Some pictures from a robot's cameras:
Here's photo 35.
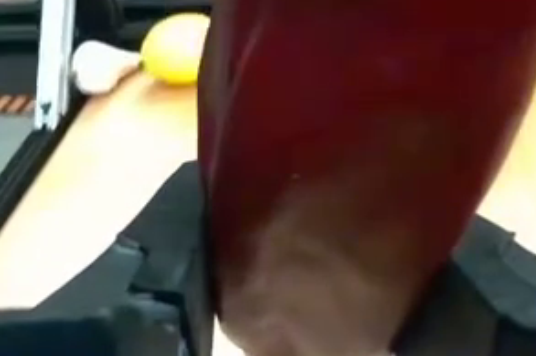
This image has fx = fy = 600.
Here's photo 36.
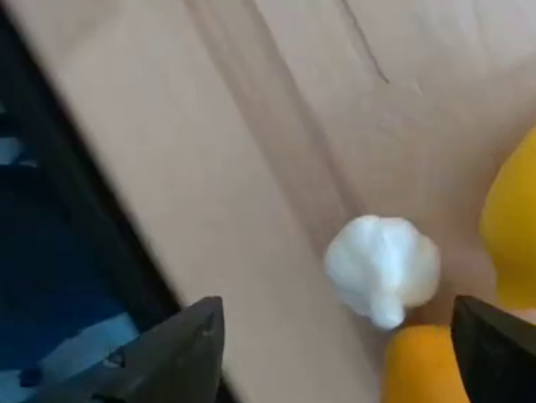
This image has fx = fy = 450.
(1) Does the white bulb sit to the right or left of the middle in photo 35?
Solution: Left
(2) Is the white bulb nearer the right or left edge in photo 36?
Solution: Right
